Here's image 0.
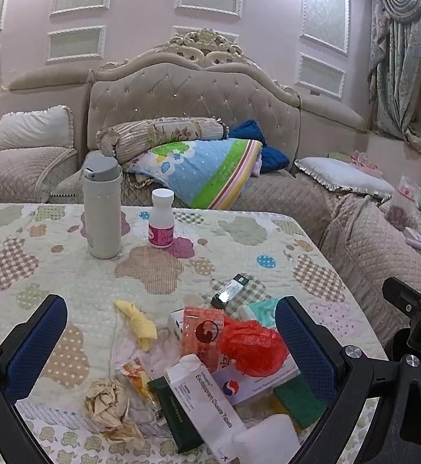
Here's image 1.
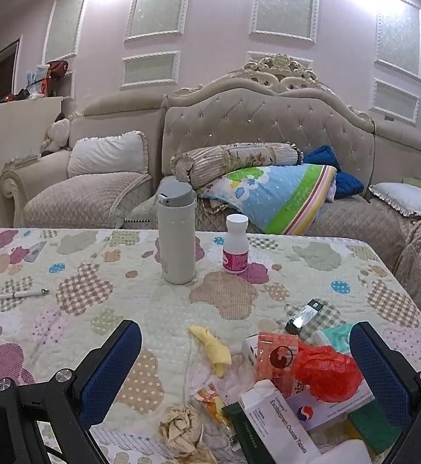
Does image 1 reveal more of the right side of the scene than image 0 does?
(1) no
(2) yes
1
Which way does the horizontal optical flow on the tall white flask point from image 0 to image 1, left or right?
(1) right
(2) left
1
